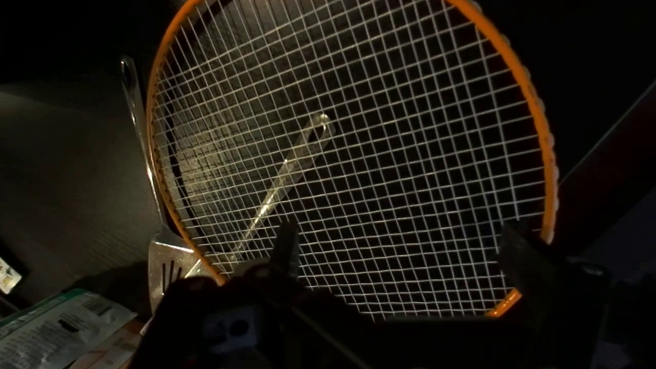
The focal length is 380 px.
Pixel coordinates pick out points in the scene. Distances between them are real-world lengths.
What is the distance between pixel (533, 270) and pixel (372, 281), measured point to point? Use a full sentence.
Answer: The vector from pixel (533, 270) to pixel (372, 281) has a length of 17.0 cm.
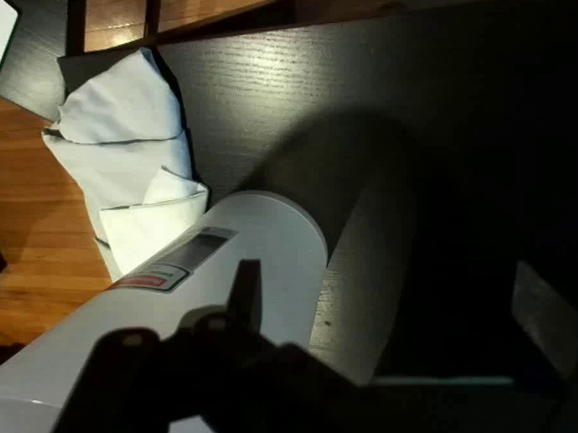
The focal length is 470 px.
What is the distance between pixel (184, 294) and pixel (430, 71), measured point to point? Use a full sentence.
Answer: The vector from pixel (184, 294) to pixel (430, 71) has a length of 29.3 cm.
